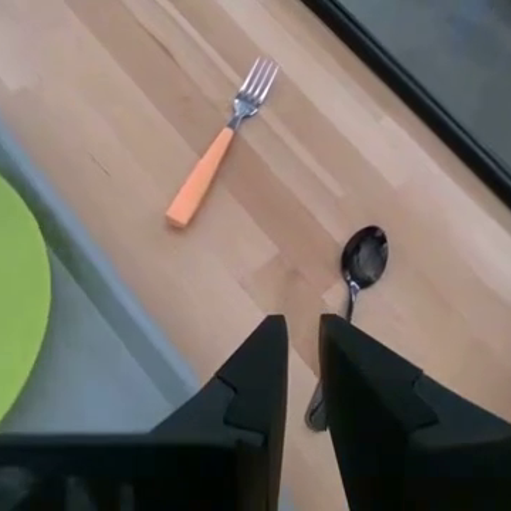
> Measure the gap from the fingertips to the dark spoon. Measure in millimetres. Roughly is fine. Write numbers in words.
two hundred eighty-three millimetres
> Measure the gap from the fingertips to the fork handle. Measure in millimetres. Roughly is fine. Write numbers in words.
two hundred seventy millimetres
